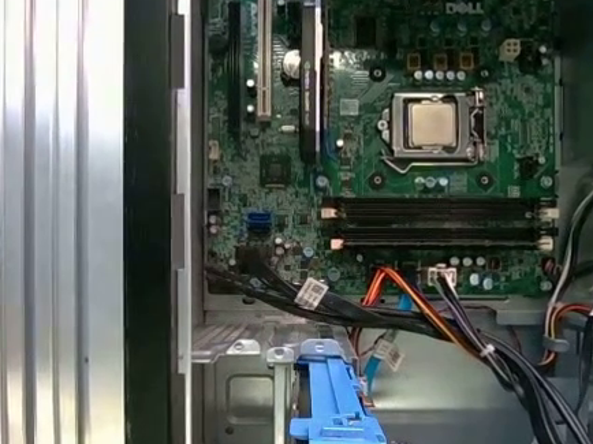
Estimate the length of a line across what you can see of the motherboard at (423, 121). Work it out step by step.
True size ≈ 24.2 cm
Endpoints: (208, 121), (554, 121)
Apparent size = 554 − 208 = 346 px
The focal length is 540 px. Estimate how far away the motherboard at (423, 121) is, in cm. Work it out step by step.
Distance = focal length × true size / apparent size = 540 × 24.2 / 346 = 37.8 cm
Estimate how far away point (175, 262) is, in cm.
22.6
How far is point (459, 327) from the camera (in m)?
0.329
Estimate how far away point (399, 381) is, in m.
0.397
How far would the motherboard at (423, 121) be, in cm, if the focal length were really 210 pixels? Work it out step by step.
Distance = focal length × true size / apparent size = 210 × 24.2 / 346 = 14.7 cm
